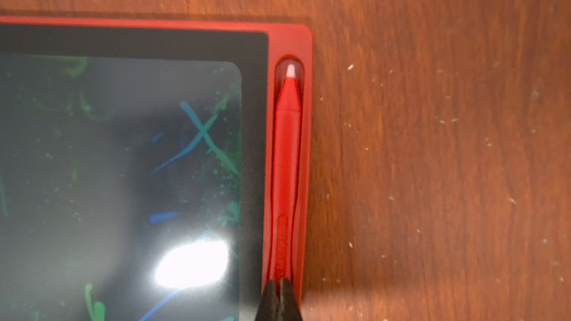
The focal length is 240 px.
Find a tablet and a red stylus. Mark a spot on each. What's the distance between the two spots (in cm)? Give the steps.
Tablet: pixel (108, 166), depth ≈ 9.2 cm
Red stylus: pixel (287, 112), depth ≈ 8.4 cm
Gap across the image ≈ 7.0 cm
Depth gap = 9.2 - 8.4 = 0.8 cm
Straight-line distance = √(gap across the image² + depth gap²) = √(7.0² + 0.8²) = 7.0 cm
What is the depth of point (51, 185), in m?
0.094
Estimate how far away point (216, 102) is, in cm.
8.7
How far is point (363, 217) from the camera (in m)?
0.093
